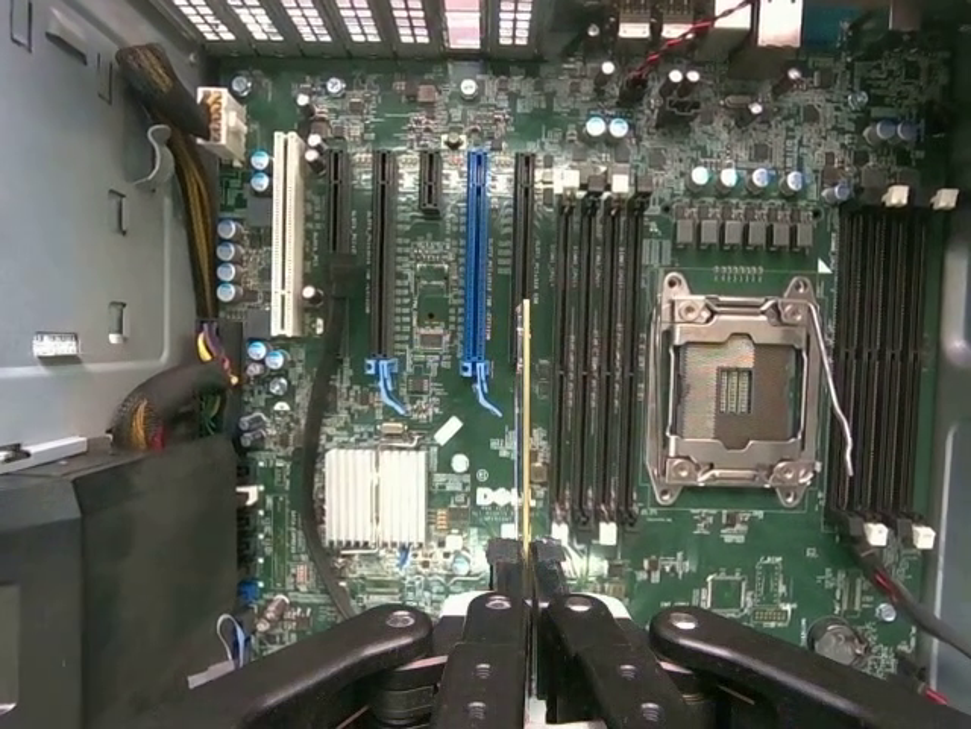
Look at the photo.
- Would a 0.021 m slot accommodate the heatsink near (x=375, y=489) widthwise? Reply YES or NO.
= NO
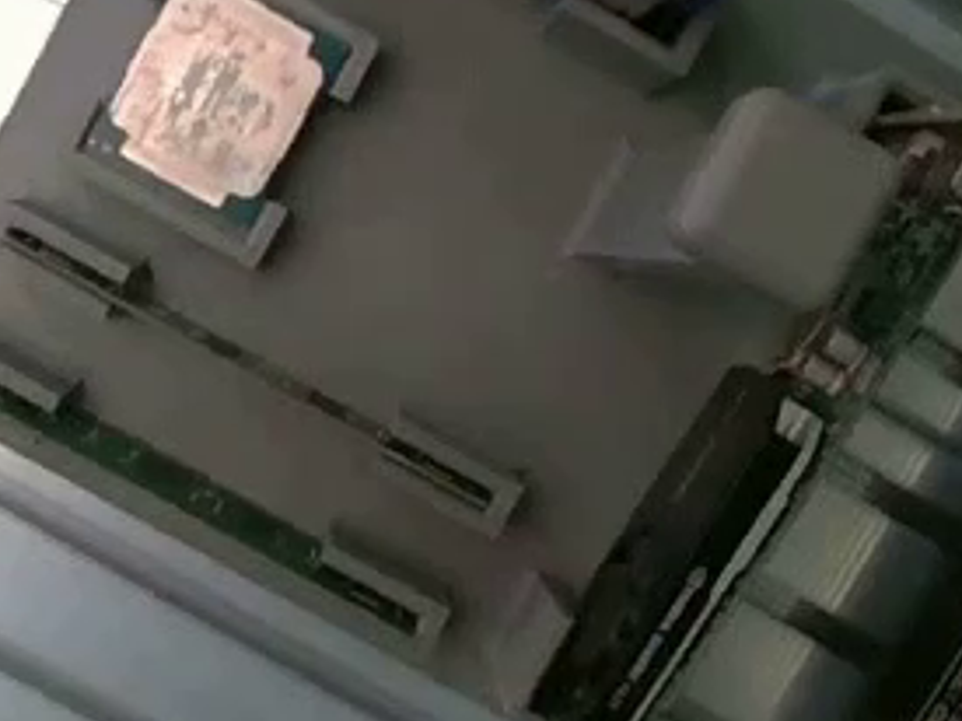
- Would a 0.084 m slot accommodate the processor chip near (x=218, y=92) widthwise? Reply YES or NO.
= YES
